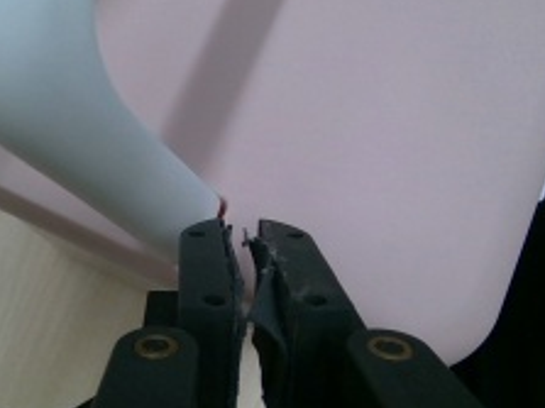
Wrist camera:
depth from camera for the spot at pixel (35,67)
Depth: 5.9 cm.
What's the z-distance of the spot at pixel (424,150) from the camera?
I'd estimate 16.5 cm.
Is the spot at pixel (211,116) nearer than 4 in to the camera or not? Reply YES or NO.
NO
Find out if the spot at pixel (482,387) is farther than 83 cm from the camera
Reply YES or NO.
NO
